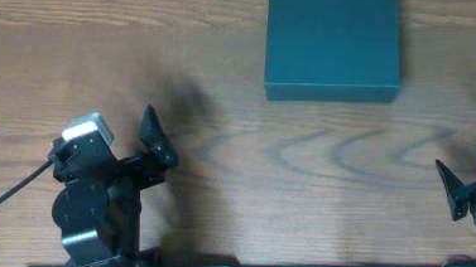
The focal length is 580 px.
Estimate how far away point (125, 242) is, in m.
0.63
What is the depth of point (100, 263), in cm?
59.7
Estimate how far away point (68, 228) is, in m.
0.56
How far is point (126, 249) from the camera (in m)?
0.63
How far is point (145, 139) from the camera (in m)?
0.70
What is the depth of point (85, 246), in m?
0.57
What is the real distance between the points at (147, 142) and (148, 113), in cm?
5.1
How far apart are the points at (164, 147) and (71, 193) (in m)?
0.14
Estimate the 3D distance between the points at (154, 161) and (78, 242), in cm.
18.2
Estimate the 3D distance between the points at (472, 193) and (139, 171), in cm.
40.8
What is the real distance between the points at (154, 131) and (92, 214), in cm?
14.9
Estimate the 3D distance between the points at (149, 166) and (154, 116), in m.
0.09
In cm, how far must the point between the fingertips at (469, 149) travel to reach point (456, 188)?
9.8
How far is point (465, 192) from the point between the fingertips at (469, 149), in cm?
10.1
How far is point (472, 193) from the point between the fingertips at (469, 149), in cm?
10.3
